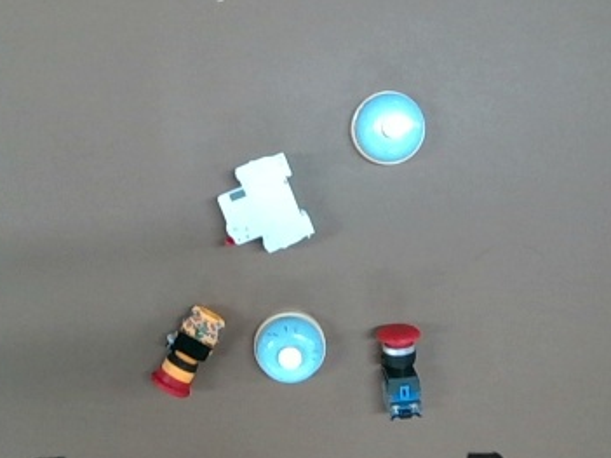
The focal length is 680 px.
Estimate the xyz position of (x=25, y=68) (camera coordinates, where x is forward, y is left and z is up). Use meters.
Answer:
(0.584, 0.244, 0.139)

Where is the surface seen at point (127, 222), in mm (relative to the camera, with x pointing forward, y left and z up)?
(601, 158, 6)

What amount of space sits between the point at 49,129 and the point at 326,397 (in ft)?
1.135

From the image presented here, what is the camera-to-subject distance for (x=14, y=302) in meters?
0.605

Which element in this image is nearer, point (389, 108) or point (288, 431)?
point (389, 108)

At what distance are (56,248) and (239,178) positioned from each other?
0.180 m

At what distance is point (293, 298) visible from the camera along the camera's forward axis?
2.013 ft

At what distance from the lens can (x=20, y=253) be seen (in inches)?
23.66

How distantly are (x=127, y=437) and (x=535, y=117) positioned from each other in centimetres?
47.3

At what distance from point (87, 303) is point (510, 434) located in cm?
41.0

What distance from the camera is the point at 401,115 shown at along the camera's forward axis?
1.841 ft

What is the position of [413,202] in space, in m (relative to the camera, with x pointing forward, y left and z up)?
(0.608, -0.097, 0.024)

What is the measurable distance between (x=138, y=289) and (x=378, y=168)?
242 millimetres

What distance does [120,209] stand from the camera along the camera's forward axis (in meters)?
0.600

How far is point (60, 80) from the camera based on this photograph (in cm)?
58.6

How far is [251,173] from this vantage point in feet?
1.857

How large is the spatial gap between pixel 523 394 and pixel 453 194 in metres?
0.201

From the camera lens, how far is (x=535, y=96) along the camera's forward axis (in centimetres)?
60.1

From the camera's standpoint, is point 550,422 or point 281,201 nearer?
point 281,201

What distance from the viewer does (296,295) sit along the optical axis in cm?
61.4
